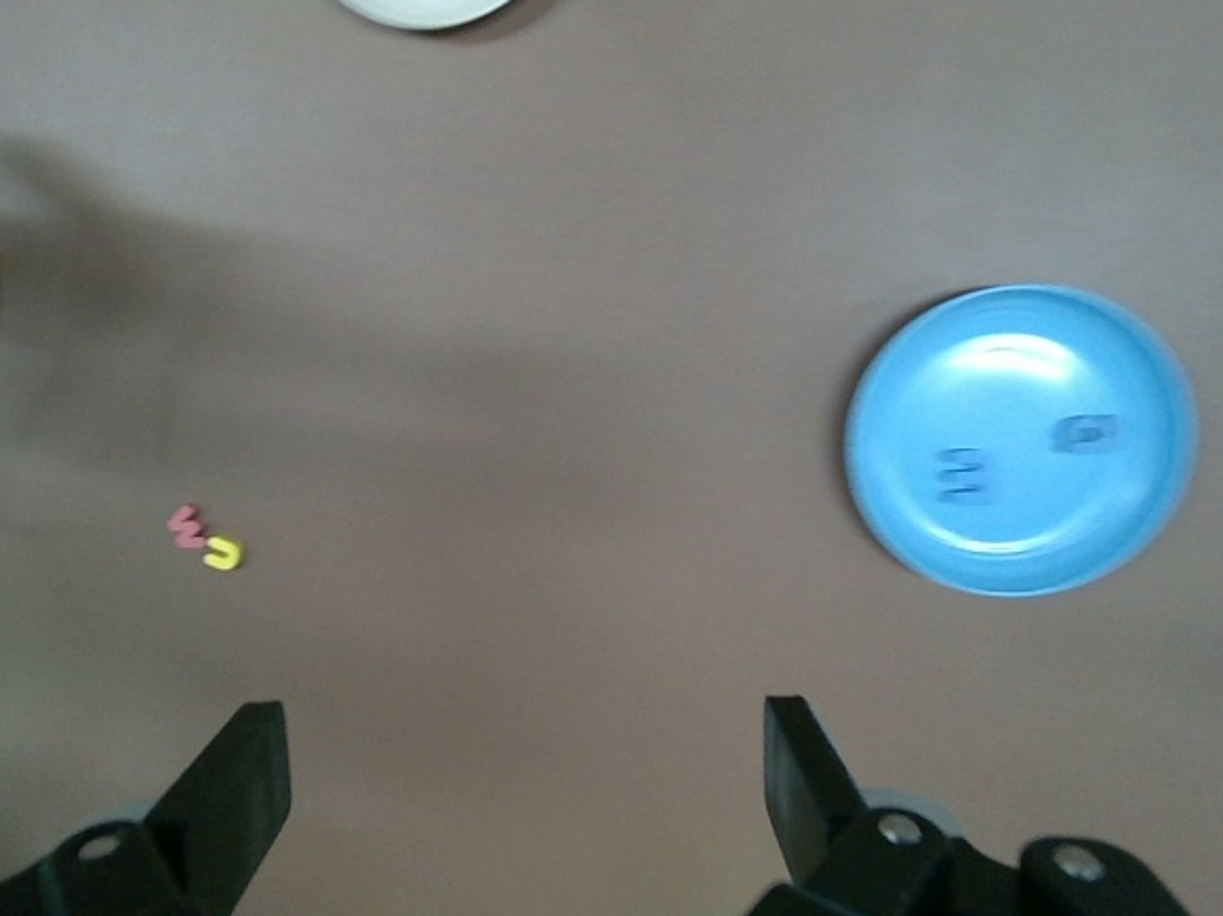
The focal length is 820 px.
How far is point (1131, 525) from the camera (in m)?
0.50
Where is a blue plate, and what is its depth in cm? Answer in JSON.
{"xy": [1024, 430], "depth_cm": 51.7}
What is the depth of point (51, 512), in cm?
65.4
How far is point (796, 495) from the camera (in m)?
0.55
